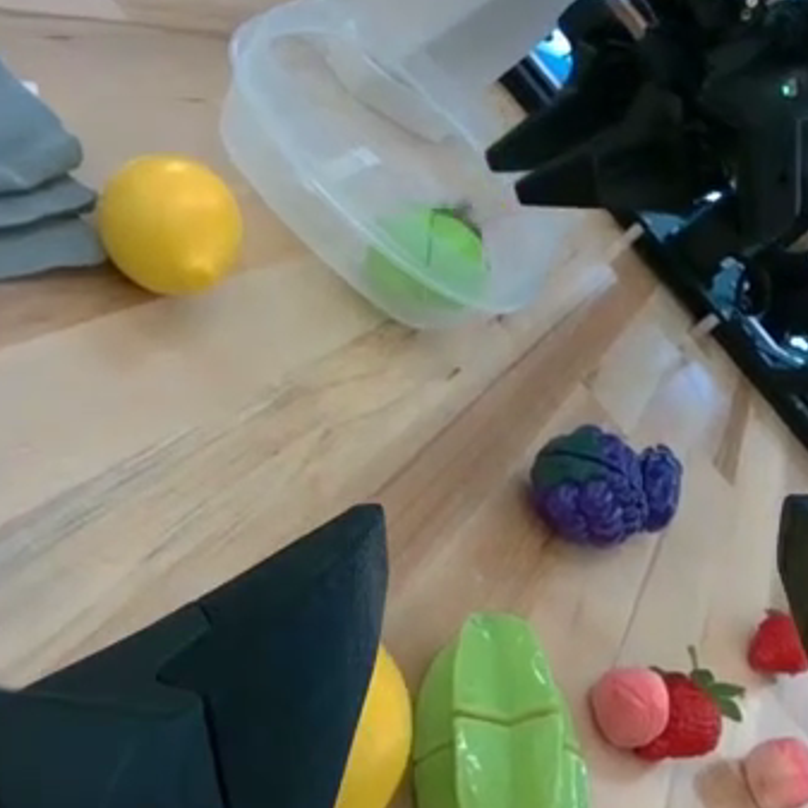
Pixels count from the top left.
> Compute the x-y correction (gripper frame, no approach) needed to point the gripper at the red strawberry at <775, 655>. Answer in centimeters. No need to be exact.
Aligning the claw with the red strawberry at <775, 655> in the gripper's own frame takes 13 centimeters right and 22 centimeters down.
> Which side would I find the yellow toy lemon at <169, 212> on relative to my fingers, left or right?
Hmm, left.
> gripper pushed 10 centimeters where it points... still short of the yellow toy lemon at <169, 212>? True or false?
true
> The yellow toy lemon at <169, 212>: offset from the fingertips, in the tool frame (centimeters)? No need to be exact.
Shift 12 centimeters left, 3 centimeters up and 15 centimeters forward.
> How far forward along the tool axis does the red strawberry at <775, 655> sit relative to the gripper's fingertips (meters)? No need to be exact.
0.25 meters ahead.
